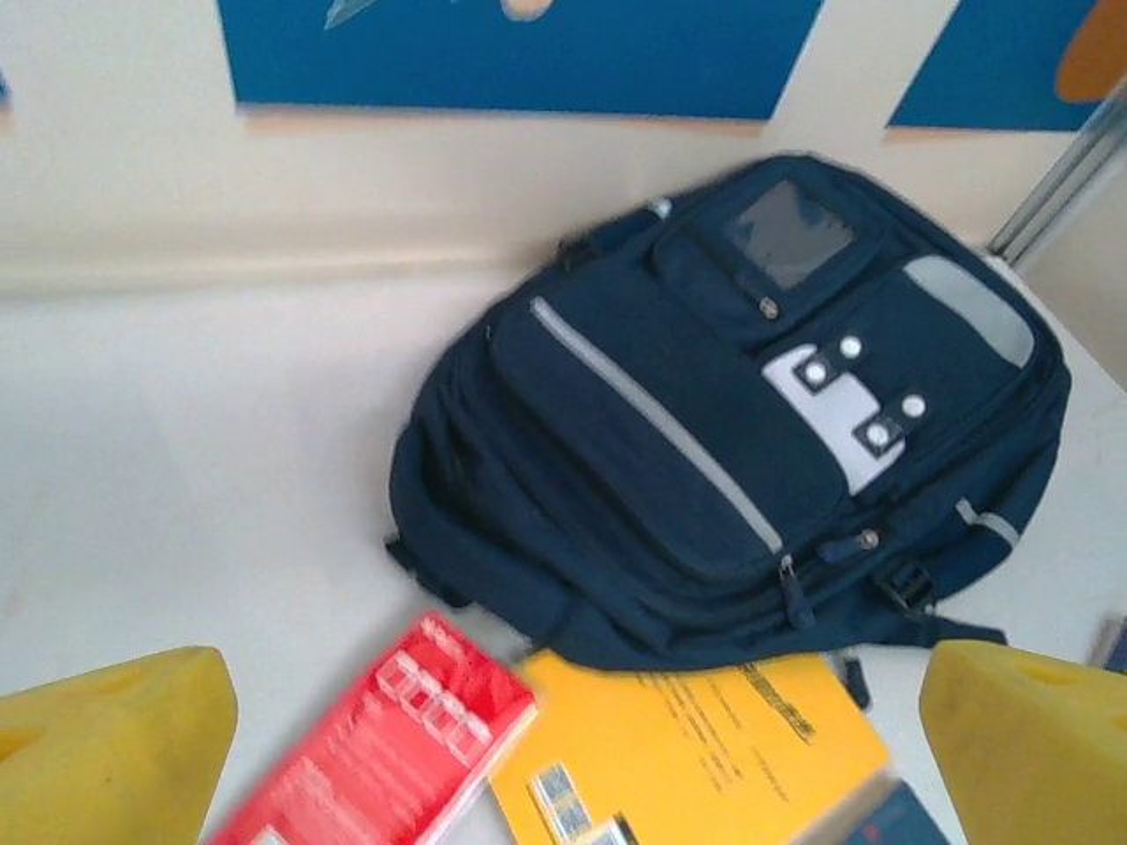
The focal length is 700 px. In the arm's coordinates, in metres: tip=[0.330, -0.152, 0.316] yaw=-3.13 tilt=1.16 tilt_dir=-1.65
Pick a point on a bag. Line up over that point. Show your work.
Bag: at (740, 423)
Going straight down, the gripper lands: below the image
Gap right in the image ≈ 0.157 m
Gap up in the image ≈ 0.254 m
Image right, in the arm's axes = (cos(yaw), sin(yaw)) = (cos(-3.13), sin(-3.13)) = (-1.000, -0.012)
Image up, in the arm's axes = (-sin(yaw), cos(yaw)) = (0.012, -1.000)
Move = gap right × image right + gap up × image up = 0.157 × (-1.000, -0.012) + 0.254 × (0.012, -1.000) = (-0.154, -0.256) m
Goal = tip + move = (0.330, -0.152) + (-0.154, -0.256) = (0.176, -0.408) m
Distance to move = √((-0.154)² + (-0.256)²) = 0.299 m
Already lined up (within 0.02 m)? 0.299 ≥ 0.02, so no
